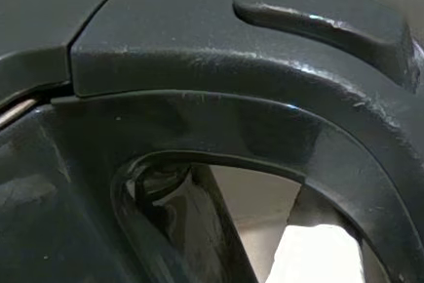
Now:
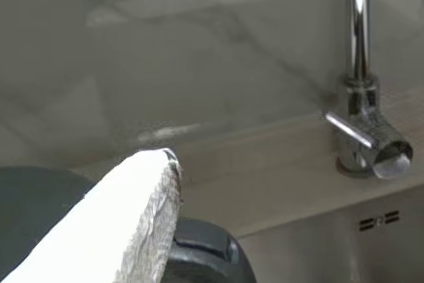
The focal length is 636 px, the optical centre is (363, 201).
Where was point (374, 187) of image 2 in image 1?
hidden
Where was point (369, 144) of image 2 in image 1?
hidden
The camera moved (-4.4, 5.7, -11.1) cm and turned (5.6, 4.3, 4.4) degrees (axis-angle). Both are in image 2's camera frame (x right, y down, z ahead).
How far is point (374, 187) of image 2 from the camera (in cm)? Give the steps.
In image 1: hidden, so can't triangulate
Depth ≈ 69.9 cm
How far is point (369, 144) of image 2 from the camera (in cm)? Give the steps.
In image 1: hidden, so can't triangulate
Depth ≈ 62.6 cm
